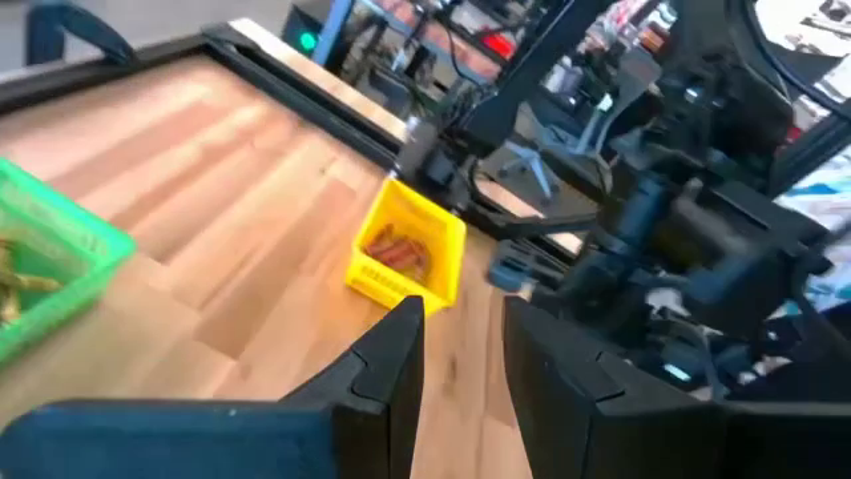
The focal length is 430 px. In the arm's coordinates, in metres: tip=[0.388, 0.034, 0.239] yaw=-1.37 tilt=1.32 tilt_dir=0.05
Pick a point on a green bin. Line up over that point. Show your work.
Green bin: at (69, 246)
Where the gripper would land: below the picture
Error right in the picture ≈ -0.176 m
Error up in the picture ≈ 0.154 m
Picture right, in the arm's axes = (cos(yaw), sin(yaw)) = (cos(-1.37), sin(-1.37)) = (0.199, -0.980)
Picture up, in the arm's axes = (-sin(yaw), cos(yaw)) = (0.980, 0.199)
Move = error right · picture right + error up · picture up = -0.176 · (0.199, -0.980) + 0.154 · (0.980, 0.199) = (0.116, 0.203) m
Target = tip + move = (0.388, 0.034) + (0.116, 0.203) = (0.504, 0.237) m
Length of the move = √(0.116² + 0.203²) = 0.234 m
Lined up to begin with (within 0.02 m)? 0.234 ≥ 0.02, so no
